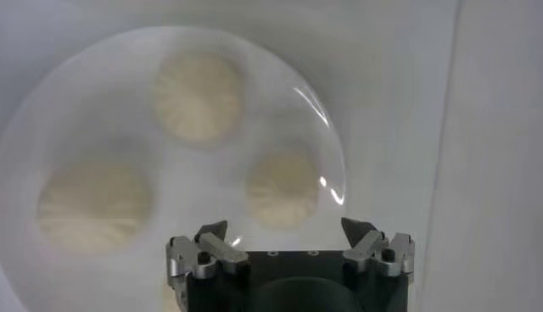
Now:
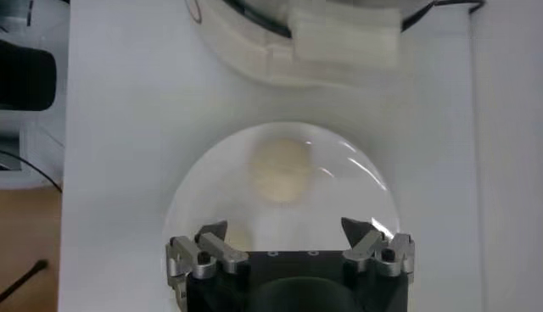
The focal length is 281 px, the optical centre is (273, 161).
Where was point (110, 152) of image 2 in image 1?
out of view
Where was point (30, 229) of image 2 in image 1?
out of view
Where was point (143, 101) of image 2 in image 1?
out of view
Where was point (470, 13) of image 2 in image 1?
out of view
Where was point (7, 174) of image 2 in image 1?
out of view
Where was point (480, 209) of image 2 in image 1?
[434, 183]
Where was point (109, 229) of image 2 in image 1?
out of view
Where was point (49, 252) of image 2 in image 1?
out of view
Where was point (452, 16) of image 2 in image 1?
out of view
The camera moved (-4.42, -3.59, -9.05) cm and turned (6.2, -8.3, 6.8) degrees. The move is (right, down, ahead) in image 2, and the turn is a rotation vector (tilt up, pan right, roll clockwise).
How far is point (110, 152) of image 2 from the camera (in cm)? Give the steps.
In image 1: out of view, so can't triangulate
Depth by eye ~ 34.6 cm
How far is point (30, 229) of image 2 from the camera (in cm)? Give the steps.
In image 1: out of view, so can't triangulate
Depth by eye ~ 94.4 cm
